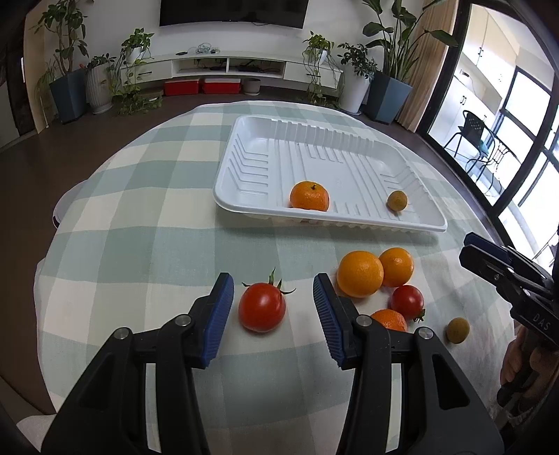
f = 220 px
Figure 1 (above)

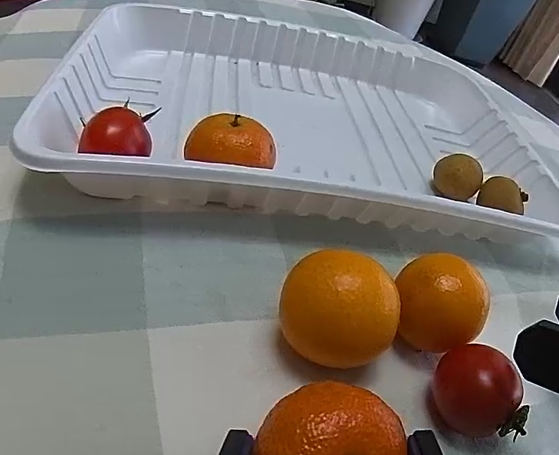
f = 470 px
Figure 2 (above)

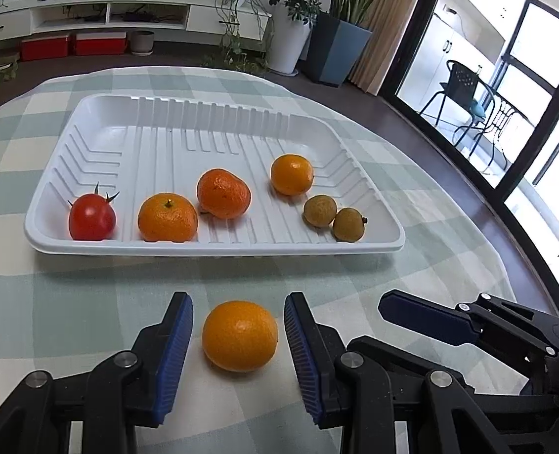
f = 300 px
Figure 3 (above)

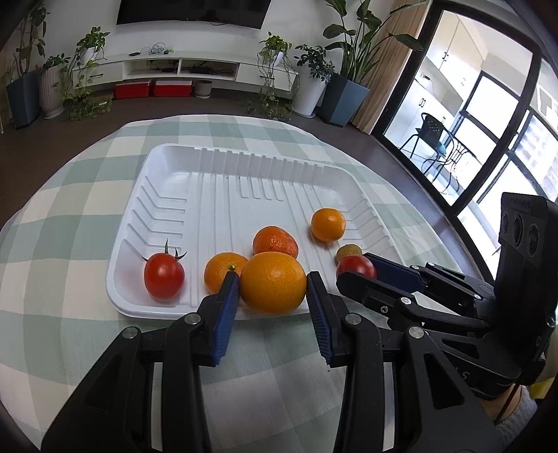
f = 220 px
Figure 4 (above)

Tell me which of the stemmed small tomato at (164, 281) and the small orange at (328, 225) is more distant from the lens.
the small orange
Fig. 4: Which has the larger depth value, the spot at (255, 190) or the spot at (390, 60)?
the spot at (390, 60)
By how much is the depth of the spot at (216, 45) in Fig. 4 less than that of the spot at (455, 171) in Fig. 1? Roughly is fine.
0.33 m
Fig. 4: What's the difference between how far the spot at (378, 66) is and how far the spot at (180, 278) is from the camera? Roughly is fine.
1.61 m
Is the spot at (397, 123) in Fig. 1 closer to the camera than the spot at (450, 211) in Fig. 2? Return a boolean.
false
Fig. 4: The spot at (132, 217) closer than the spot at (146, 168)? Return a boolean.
true
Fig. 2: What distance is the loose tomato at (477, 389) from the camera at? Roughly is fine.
0.14 m
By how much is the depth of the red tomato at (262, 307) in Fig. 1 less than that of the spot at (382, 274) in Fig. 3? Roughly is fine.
0.12 m
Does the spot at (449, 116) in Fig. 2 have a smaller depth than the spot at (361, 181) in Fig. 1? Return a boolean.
false
